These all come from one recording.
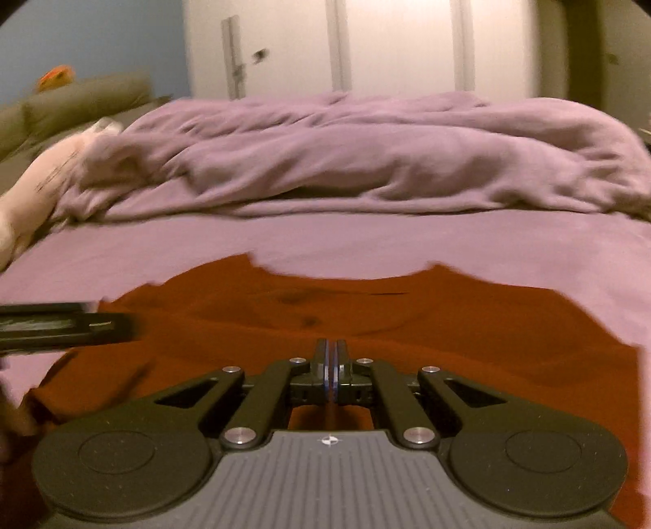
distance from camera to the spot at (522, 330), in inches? 7.3 inches, roughly.
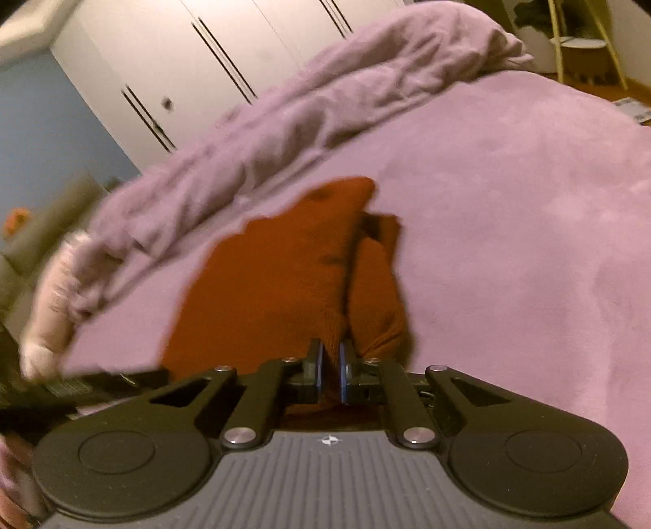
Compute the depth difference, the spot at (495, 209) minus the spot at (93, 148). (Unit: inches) Just about -60.8 inches.
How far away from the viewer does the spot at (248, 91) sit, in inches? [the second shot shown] Maybe 70.5 inches.
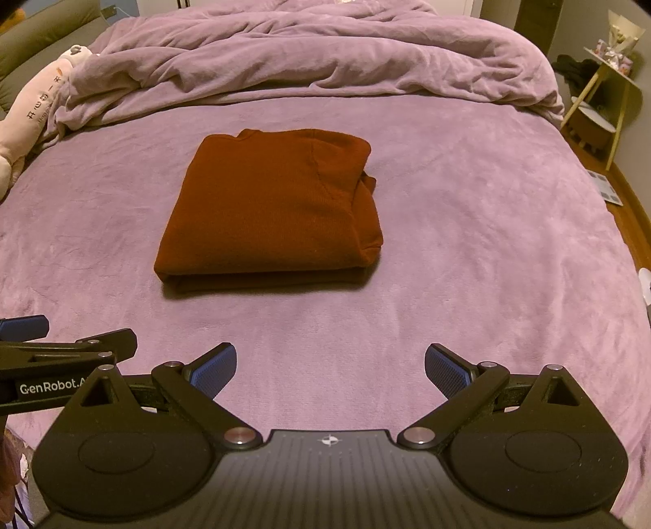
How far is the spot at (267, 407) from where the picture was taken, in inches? The depth is 9.4 inches.
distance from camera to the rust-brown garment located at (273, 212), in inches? Depth: 11.5 inches.
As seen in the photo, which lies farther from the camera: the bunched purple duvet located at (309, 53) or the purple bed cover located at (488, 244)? The bunched purple duvet is farther.
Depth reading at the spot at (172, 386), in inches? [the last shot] Roughly 2.9 inches from the viewpoint.
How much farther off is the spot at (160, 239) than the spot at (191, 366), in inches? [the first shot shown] 8.7 inches behind.
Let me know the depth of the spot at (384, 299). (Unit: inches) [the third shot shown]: Its depth is about 11.5 inches.
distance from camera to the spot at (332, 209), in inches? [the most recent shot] About 11.2 inches.
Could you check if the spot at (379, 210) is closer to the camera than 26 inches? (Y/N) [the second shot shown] Y
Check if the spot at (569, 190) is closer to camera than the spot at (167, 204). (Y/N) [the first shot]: Y
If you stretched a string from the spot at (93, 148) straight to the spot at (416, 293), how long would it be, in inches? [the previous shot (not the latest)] I get 107.9 inches.
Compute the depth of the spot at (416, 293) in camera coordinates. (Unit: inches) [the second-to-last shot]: Roughly 7.9 inches.
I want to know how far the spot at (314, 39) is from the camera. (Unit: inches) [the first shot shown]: The spot at (314, 39) sits about 61.7 inches away.
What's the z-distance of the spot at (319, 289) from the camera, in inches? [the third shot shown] The camera is 11.8 inches from the spot at (319, 289).
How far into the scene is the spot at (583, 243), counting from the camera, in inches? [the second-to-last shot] 5.7 inches.
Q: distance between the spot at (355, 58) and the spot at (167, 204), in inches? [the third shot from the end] Somewhere around 68.7 inches.
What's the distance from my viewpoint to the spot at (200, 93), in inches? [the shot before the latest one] 69.9 inches or so.
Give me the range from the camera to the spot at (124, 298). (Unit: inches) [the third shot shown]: 11.8 inches.
